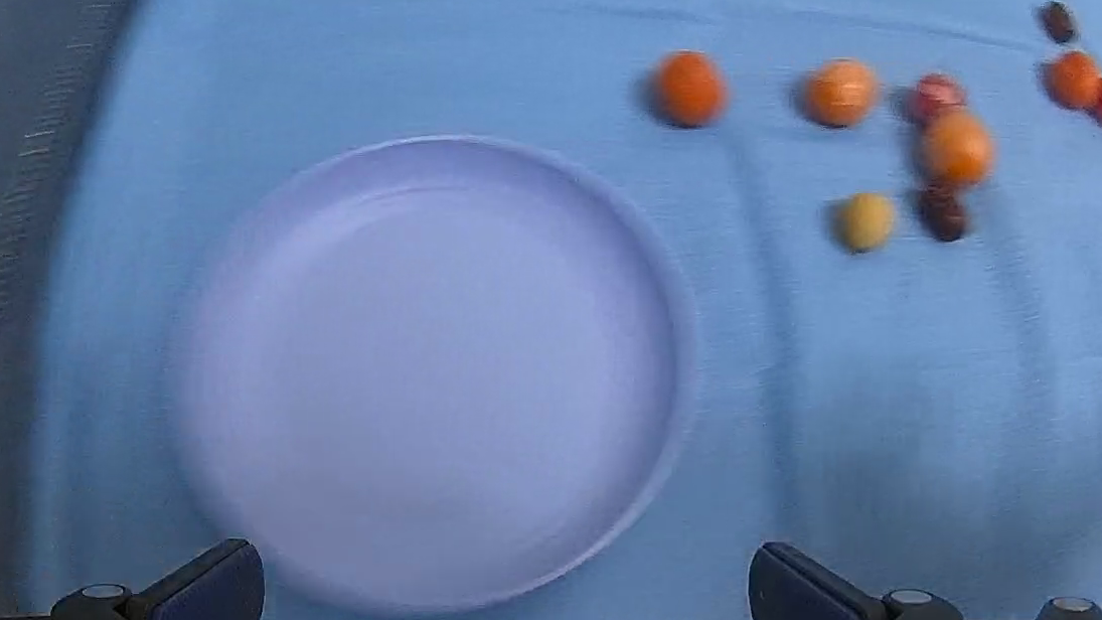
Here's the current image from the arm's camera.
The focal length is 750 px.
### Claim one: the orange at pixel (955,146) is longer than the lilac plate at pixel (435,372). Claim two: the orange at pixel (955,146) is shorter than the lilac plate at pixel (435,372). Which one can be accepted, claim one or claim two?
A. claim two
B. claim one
A.

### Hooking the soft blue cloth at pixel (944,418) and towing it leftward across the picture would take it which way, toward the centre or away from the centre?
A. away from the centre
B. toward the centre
B.

